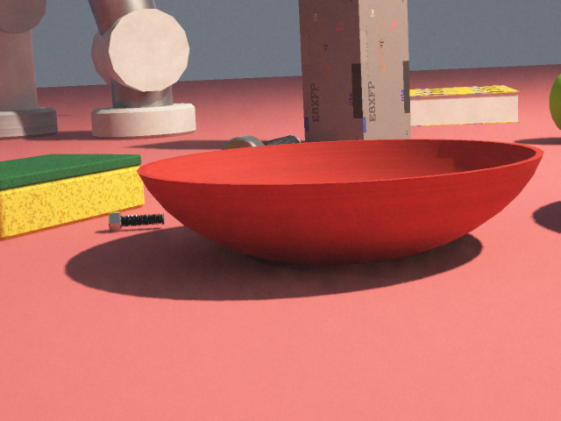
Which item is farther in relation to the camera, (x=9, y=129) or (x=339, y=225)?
(x=9, y=129)

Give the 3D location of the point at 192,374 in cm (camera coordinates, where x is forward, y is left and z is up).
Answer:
(24.2, 2.3, -4.2)

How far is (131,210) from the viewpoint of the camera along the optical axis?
1.752 ft

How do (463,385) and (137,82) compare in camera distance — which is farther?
(137,82)

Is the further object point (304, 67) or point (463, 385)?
point (304, 67)

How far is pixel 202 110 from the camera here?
1.713 metres

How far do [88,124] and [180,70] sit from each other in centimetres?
41.0

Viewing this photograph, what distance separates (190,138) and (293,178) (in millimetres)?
611

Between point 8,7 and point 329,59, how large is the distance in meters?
0.522

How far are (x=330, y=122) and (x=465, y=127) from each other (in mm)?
221

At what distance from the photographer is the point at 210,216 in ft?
1.115

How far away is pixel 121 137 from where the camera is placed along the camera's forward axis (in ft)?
3.554

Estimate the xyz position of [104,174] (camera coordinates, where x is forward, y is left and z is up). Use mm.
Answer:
(513, 95, 20)

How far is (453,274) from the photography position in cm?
33.8

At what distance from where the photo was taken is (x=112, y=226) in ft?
1.511

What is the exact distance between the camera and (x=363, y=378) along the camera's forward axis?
0.232 meters

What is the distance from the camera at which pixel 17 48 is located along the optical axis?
120.0 cm

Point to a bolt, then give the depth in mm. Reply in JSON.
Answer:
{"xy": [132, 221], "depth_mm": 463}
